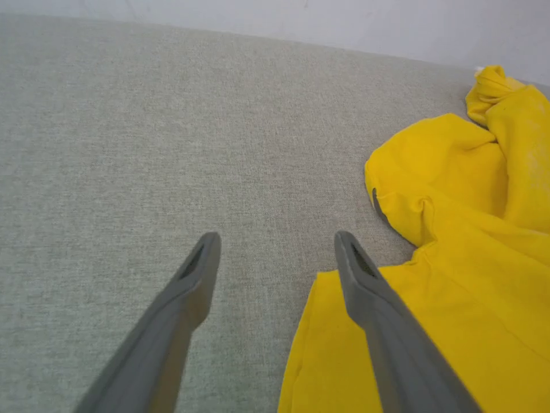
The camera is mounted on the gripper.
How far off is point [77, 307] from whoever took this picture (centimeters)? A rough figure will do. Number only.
13
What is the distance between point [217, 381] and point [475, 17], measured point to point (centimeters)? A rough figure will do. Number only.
64
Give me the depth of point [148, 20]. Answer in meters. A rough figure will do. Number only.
0.42
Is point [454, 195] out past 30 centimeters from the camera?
No.
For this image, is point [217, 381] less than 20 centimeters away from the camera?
Yes.
